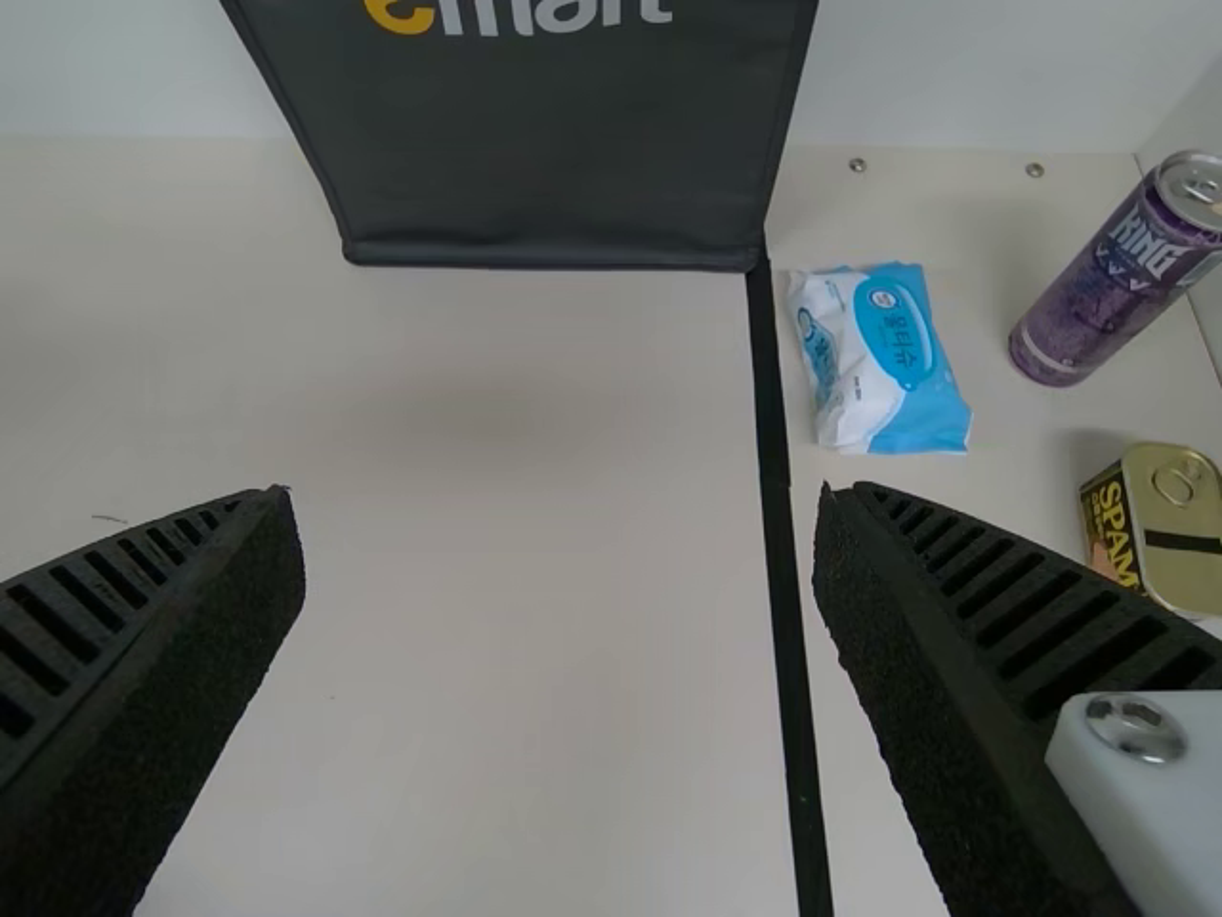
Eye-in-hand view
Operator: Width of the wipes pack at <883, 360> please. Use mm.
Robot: It's about 83 mm across.
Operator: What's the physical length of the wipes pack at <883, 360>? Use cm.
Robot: That's around 12.0 cm.
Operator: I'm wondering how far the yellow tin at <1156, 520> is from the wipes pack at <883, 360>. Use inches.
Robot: My estimate is 6.8 in.
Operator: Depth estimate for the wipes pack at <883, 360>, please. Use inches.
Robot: Approximately 17.4 in.
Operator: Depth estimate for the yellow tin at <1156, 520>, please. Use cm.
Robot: The camera is 41.6 cm from the yellow tin at <1156, 520>.
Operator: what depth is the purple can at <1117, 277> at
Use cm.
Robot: I'd say 41.2 cm.
